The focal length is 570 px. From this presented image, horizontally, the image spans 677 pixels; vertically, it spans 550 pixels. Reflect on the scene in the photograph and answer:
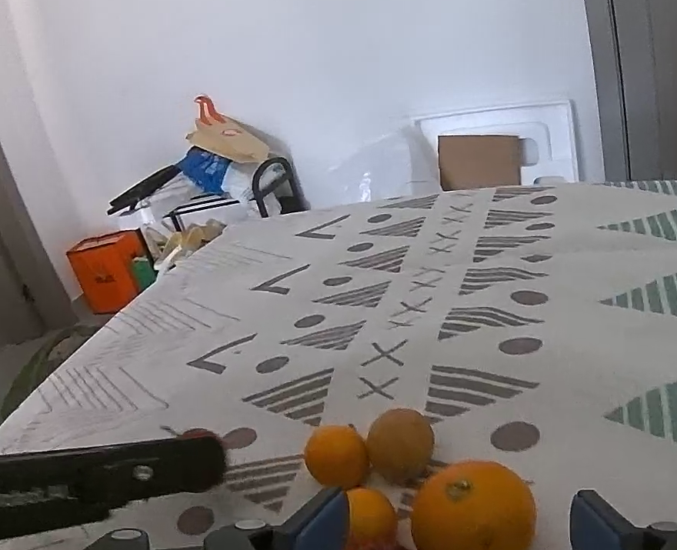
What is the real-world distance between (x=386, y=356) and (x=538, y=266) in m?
0.106

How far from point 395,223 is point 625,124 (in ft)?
4.197

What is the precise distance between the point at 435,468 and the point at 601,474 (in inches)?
2.47

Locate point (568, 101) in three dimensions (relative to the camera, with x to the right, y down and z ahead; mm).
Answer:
(611, -499, 1455)

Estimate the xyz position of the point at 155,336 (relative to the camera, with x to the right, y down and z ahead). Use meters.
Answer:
(-0.131, 0.039, 0.392)

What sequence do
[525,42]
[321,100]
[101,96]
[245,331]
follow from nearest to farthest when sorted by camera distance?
[245,331], [525,42], [321,100], [101,96]

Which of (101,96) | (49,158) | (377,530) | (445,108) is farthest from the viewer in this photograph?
(49,158)

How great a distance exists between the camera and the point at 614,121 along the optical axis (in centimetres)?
142.0

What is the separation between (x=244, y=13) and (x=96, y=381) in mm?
1684

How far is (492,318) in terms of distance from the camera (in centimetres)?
26.9

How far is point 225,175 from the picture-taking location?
1813 millimetres

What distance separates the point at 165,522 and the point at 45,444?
13.8cm

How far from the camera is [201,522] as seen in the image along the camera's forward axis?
217 millimetres

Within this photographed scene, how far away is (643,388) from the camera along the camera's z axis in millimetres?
197

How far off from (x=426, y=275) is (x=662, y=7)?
136.0 centimetres

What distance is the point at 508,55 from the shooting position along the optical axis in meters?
1.480

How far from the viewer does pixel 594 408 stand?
0.652ft

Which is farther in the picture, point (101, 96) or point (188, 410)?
point (101, 96)

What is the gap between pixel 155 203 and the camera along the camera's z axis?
200.4 cm

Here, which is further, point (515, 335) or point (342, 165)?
point (342, 165)

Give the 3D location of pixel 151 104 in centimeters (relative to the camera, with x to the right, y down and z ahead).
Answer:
(-73.8, -66.5, 207.3)

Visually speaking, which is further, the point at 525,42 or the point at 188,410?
the point at 525,42

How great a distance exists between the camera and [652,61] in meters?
1.292
